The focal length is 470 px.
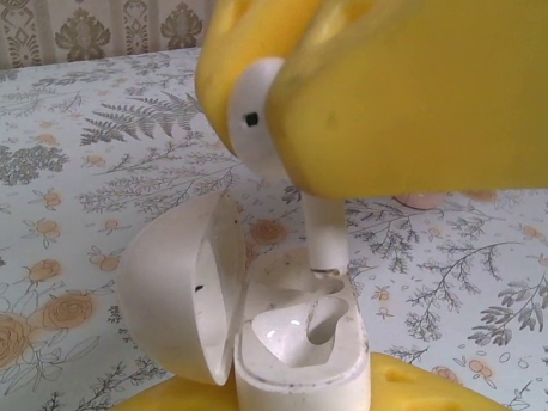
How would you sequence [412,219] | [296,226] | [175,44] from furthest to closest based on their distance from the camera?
[175,44] → [412,219] → [296,226]

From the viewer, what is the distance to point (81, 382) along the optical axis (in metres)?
0.241

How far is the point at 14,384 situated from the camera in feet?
0.777

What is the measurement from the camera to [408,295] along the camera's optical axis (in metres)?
0.317

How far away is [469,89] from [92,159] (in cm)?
40.8

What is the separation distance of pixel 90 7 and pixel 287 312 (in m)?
0.609

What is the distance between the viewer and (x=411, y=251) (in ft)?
1.173

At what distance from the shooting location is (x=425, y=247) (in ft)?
1.188

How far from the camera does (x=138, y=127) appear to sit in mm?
469

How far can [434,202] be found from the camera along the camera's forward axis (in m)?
0.407

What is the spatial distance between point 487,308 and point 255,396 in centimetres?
29.5

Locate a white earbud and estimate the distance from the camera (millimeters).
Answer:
(253,118), 58 millimeters

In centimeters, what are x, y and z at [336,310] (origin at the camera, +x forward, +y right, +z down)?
(7.7, 1.1, 1.7)

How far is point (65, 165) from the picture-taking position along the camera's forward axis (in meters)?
0.400

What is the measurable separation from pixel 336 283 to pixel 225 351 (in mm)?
23

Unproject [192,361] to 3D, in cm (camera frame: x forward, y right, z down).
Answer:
(6.9, -1.2, 2.3)

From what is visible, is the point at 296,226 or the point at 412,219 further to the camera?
the point at 412,219

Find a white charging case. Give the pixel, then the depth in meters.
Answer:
(304, 399), 0.063 meters

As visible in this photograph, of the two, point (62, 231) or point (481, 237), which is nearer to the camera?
point (62, 231)
